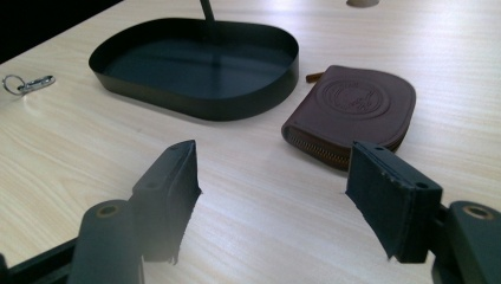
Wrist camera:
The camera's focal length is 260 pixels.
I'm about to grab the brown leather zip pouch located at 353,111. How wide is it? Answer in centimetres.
8.5 centimetres
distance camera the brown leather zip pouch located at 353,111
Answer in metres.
Maybe 0.205 metres.
